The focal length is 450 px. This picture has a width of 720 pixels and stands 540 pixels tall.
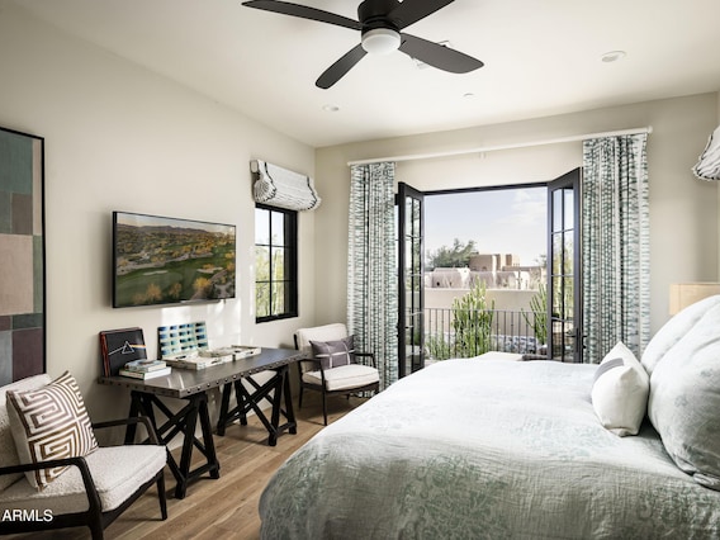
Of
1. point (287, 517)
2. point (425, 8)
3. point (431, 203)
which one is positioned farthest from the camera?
point (431, 203)

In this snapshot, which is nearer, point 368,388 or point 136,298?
point 136,298

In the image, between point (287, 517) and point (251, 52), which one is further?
point (251, 52)

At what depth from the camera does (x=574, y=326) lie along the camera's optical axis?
3691 mm

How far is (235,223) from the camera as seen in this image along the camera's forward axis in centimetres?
405

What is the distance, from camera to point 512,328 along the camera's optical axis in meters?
7.14

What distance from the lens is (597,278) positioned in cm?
387

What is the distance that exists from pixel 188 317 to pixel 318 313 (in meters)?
1.89

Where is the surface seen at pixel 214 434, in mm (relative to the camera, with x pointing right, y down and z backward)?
(-1210, 1373, -3797)

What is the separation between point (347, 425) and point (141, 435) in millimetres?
2042

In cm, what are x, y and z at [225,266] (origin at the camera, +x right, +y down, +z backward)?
(-115, -3, -387)

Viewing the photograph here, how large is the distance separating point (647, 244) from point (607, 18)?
1.99 m

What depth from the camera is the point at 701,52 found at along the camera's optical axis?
2.95 meters

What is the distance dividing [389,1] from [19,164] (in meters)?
2.12

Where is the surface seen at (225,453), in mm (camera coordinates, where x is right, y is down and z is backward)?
(-1007, 1370, -3396)

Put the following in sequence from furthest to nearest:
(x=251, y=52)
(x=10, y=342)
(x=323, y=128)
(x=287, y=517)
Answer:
(x=323, y=128), (x=251, y=52), (x=10, y=342), (x=287, y=517)

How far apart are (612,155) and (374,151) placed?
2355 millimetres

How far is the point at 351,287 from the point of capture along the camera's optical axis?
4.94 metres

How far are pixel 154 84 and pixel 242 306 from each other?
1926 millimetres

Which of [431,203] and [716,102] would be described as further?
[431,203]

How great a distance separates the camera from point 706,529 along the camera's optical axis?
1180 millimetres

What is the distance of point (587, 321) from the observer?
390 cm

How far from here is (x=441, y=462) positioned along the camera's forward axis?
1.49 metres
